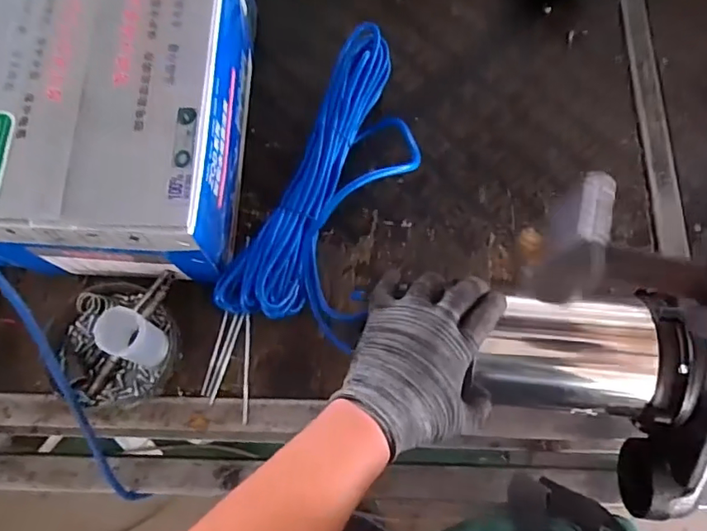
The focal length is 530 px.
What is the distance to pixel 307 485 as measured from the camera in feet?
1.160

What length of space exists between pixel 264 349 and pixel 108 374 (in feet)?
0.570

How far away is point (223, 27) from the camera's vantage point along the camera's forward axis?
0.574 meters

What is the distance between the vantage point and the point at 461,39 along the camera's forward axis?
745 mm

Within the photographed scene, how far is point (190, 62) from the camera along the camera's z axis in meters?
0.525

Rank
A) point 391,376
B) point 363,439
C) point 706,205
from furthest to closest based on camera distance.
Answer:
point 706,205
point 391,376
point 363,439

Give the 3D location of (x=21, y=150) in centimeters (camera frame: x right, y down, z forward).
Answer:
(-30.9, -10.6, 49.6)

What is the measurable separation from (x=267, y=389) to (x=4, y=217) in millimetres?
311

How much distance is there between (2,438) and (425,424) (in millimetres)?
1218

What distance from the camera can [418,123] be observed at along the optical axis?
701 millimetres

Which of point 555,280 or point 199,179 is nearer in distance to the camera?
point 555,280

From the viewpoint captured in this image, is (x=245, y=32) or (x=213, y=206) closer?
(x=213, y=206)

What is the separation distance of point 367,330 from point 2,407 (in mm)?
439

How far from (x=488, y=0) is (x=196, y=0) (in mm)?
430

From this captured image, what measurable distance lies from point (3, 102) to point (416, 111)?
0.464 m

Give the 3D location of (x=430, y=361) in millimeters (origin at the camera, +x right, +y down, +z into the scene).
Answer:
(65, 81, 451)

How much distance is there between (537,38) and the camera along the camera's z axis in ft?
2.448

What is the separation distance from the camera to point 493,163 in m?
0.690

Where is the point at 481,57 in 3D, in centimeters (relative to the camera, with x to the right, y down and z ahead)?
(17.8, -28.8, 73.8)

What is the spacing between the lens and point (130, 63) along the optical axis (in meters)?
0.520

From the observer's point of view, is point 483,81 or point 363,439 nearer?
point 363,439

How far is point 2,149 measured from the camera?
500 mm

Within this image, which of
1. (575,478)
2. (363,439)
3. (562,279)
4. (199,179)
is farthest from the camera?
(575,478)
